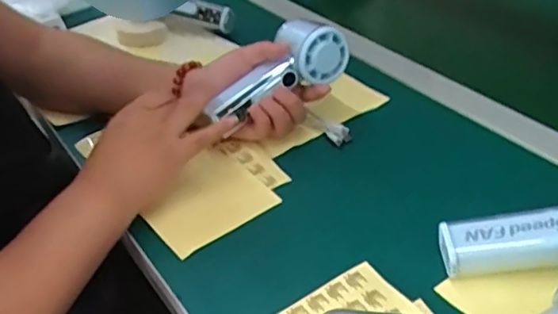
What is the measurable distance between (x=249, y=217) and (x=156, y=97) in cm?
13.8

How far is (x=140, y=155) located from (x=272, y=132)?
13.6cm

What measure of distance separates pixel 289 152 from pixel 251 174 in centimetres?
4.9

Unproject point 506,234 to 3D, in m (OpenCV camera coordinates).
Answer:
(0.165, 0.056, 0.432)

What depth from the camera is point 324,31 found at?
1.841 ft

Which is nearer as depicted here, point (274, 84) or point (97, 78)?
point (274, 84)

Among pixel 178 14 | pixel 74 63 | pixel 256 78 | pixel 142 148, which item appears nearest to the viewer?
pixel 142 148

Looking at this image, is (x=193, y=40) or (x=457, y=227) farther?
(x=193, y=40)

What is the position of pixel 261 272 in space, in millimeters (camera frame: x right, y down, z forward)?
(-14, 94, 482)

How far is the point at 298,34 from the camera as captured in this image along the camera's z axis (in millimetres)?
564

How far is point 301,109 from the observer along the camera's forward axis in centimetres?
58.0

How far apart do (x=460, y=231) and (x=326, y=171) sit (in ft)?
0.509

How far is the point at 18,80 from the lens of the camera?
2.328 feet

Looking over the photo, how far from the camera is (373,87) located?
625 mm

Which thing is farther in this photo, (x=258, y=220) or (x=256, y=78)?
(x=256, y=78)

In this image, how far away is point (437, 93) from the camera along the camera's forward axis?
2.398 feet

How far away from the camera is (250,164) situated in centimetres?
56.9

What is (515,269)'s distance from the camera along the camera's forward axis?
433 millimetres

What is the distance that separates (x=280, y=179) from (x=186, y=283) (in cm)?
13.7

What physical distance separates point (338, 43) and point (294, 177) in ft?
0.451

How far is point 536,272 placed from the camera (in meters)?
0.432

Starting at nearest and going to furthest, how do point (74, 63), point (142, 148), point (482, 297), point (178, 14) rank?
point (482, 297)
point (142, 148)
point (74, 63)
point (178, 14)

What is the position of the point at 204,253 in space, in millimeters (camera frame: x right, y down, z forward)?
(-61, 79, 485)
